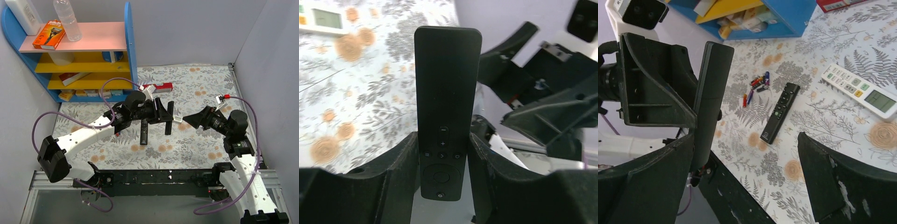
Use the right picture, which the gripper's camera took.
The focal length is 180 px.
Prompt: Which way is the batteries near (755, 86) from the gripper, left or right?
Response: right

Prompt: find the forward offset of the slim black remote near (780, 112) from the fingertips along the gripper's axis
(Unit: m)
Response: roughly 0.194 metres

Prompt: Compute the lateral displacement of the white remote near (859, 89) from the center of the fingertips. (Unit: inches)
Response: right by 7.3 inches

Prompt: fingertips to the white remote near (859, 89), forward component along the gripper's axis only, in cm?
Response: roughly 14.6 centimetres

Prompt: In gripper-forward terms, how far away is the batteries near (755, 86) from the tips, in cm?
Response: roughly 33.1 centimetres

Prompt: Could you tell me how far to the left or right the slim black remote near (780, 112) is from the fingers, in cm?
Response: right by 7.7 centimetres

